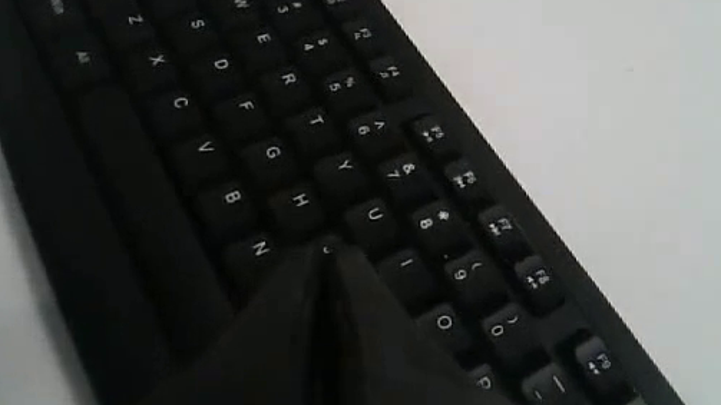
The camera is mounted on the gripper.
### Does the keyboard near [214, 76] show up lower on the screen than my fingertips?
No.

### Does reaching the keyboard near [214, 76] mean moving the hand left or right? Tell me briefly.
To reach the keyboard near [214, 76], the hand has to go left.

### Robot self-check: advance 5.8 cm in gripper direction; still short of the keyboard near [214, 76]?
Yes

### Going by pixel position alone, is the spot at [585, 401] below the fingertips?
Yes.

